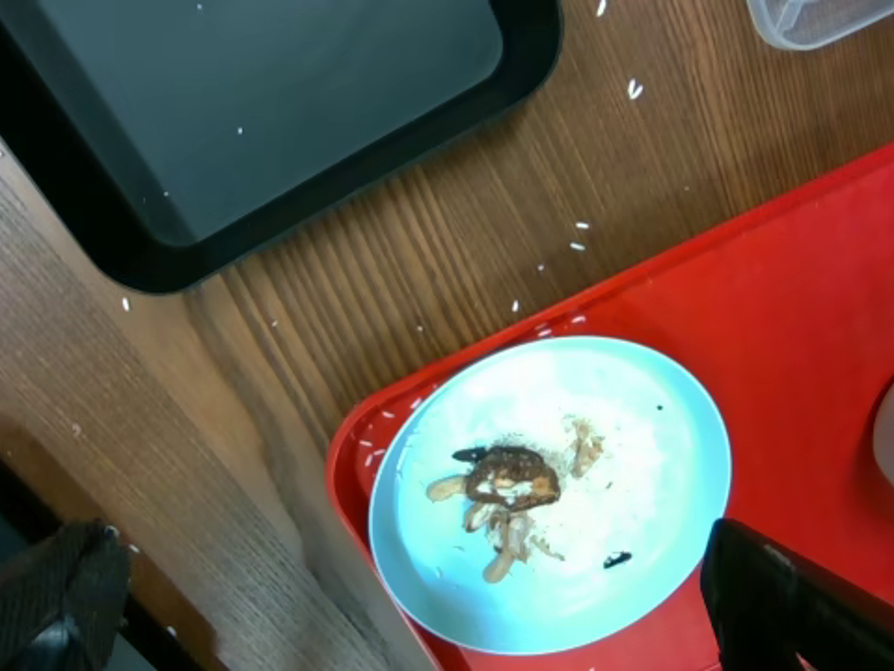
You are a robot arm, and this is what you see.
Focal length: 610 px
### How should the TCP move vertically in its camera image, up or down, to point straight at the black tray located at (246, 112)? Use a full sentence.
To face the black tray located at (246, 112) head-on, the arm should shift in its camera frame up.

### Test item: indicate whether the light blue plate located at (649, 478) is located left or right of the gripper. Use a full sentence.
Relative to the end effector, the light blue plate located at (649, 478) falls on the right.

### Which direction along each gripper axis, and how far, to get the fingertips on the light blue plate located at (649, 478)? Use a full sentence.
Go 12.3 cm to the right, 13.4 cm down and 18.2 cm forward.

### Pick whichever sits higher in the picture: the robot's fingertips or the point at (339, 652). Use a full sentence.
In the picture, the robot's fingertips appear higher than the point at (339, 652).

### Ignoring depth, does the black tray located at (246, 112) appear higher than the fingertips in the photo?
Yes.

